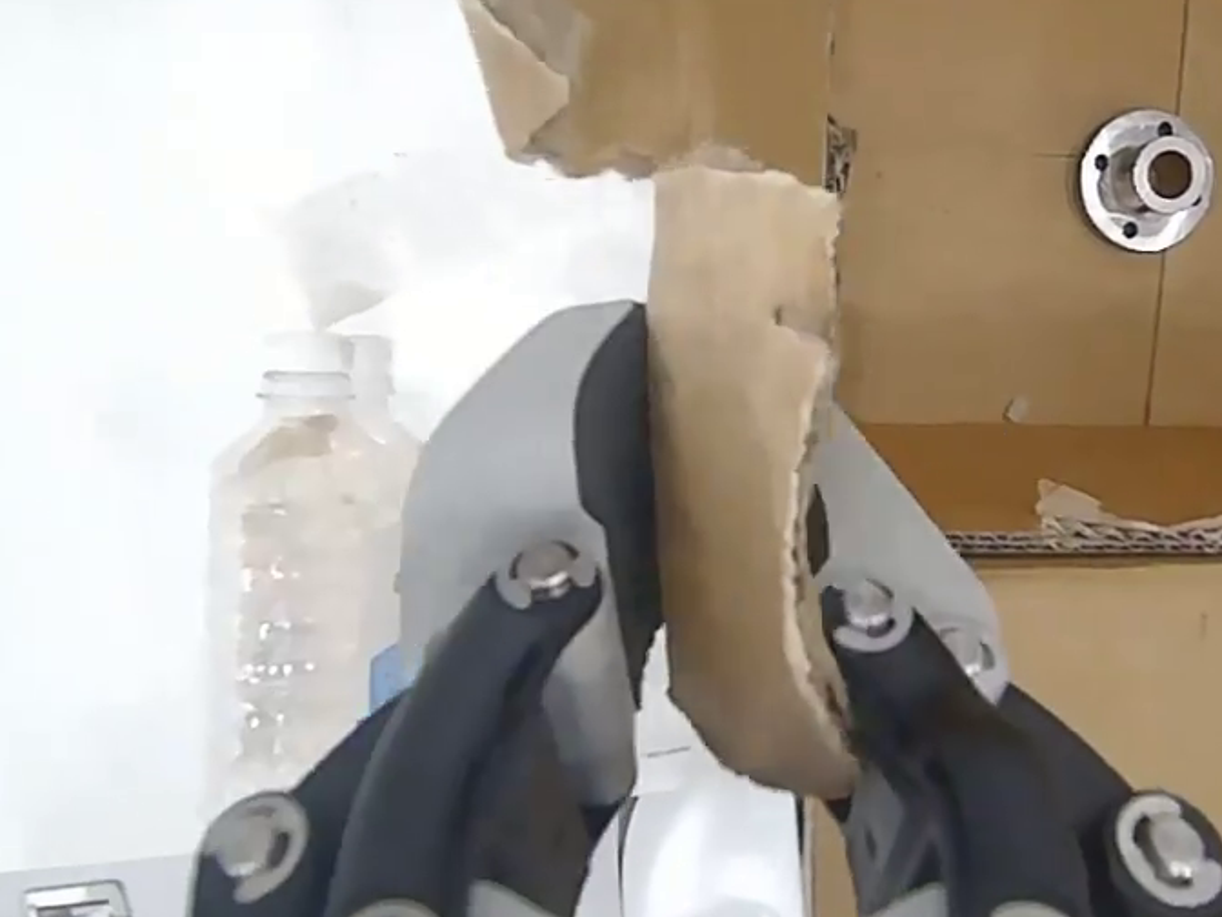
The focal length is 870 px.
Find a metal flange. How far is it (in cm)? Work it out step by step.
Position in the image: (1141, 173)
Edge pixels: (1146, 110), (1146, 253)
Size in the image = 253 - 110 = 143 px
Physical size ≈ 5.6 cm
Depth = focal length * physical size / size in the image = 870 * 5.6 / 143 = 34.1 cm
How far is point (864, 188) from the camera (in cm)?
34.3
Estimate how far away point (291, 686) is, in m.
0.309
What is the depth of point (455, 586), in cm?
9.2
